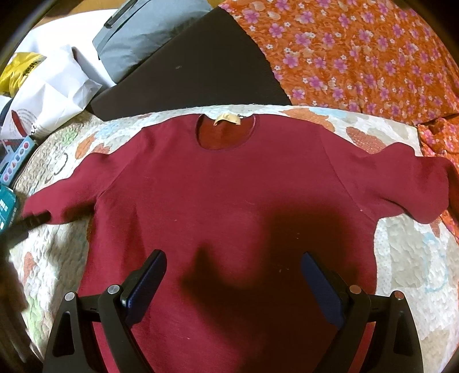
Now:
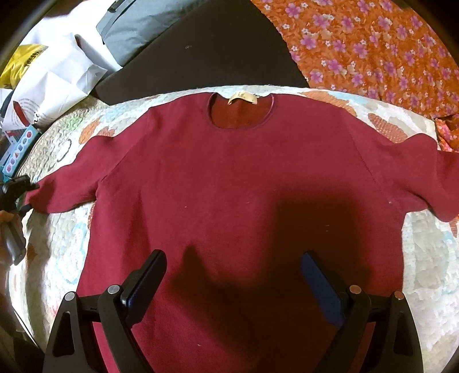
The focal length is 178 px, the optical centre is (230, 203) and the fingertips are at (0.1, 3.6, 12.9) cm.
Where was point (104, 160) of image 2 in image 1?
[101, 176]
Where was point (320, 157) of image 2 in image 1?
[295, 172]
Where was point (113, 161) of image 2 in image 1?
[110, 177]
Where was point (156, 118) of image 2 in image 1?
[148, 138]
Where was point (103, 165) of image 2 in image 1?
[100, 181]
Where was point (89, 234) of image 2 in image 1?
[88, 245]
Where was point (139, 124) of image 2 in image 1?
[133, 144]
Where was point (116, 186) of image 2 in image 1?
[113, 201]
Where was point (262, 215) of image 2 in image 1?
[243, 224]
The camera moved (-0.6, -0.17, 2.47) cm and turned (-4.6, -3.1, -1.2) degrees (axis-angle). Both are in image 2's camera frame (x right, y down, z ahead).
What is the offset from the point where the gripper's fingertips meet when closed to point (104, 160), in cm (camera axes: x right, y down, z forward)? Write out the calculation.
In image 1: (101, 176)
Lens distortion: too large to triangulate
Estimated depth ≈ 22.0 cm
Right of the camera ≈ -19.8 cm
Down from the camera ≈ -6.8 cm
Offset = (right, down, depth) - fingertips = (-19.8, -6.8, 22.0) - (0.1, 3.6, 12.9) = (-19.9, -10.4, 9.1) cm
Between the fingers? no
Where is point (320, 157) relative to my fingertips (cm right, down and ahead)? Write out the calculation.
In image 1: (295, 172)
Lens distortion: too large to triangulate
Estimated depth ≈ 16.5 cm
Right of the camera ≈ 9.5 cm
Down from the camera ≈ -4.9 cm
Offset = (right, down, depth) - fingertips = (9.5, -4.9, 16.5) - (0.1, 3.6, 12.9) = (9.4, -8.5, 3.6) cm
Between the fingers? no
